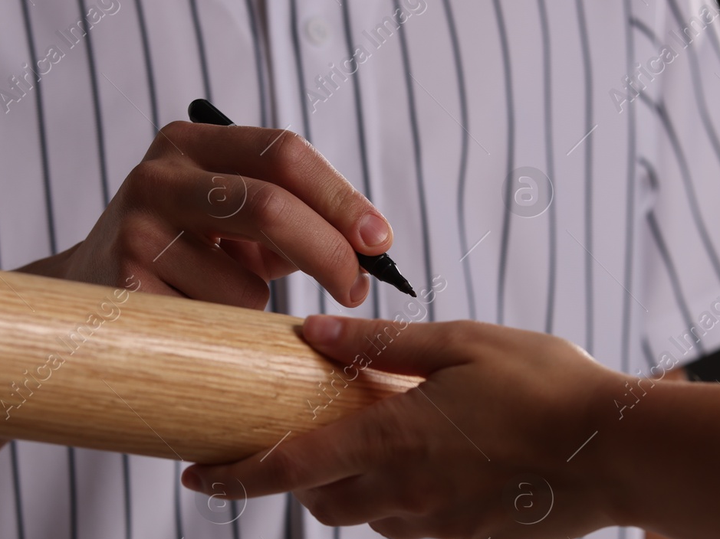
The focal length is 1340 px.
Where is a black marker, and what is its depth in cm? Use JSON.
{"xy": [366, 261], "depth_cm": 47.8}
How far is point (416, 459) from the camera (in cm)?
45.2
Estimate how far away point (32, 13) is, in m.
0.65
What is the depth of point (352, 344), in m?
0.44
